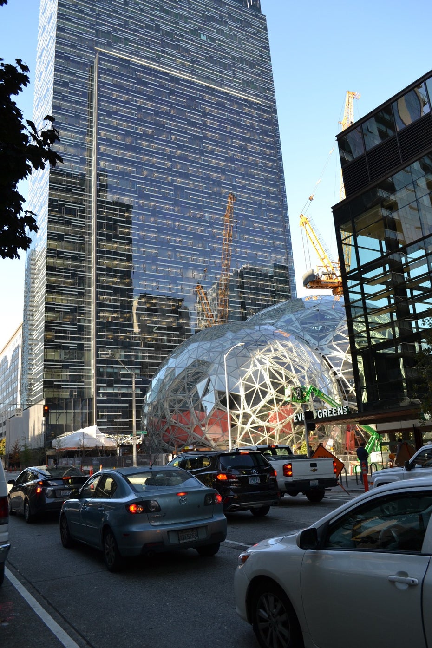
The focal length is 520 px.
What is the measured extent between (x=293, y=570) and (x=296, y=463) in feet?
40.3

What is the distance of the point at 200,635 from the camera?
501 centimetres

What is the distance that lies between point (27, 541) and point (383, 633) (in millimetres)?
9934

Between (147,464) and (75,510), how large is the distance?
28.0m

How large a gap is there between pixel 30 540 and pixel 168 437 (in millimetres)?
30017

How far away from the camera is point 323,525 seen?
4117mm

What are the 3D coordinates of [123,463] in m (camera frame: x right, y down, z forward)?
(-6.70, 10.13, 37.59)

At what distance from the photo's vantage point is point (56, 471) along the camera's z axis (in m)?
15.5

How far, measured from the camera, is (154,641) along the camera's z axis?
4.94 meters

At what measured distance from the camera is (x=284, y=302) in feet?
203

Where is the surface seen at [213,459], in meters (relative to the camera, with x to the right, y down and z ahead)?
(-0.06, 3.39, 12.97)

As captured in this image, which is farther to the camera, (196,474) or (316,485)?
(316,485)

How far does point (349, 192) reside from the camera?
29562mm

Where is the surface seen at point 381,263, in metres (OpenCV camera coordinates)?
(8.64, -3.17, 26.98)

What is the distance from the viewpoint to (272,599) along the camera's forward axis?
4324 mm

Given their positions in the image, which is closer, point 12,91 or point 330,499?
point 12,91

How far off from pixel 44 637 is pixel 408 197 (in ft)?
83.4

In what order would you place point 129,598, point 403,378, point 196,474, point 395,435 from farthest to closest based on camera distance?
point 395,435 → point 403,378 → point 196,474 → point 129,598

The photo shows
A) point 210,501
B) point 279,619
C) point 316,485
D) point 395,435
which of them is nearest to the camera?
point 279,619

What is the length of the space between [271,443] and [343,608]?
34.0 metres

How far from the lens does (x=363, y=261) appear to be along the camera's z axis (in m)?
28.0

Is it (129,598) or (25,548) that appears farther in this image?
(25,548)

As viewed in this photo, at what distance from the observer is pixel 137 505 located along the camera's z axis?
7.57 metres
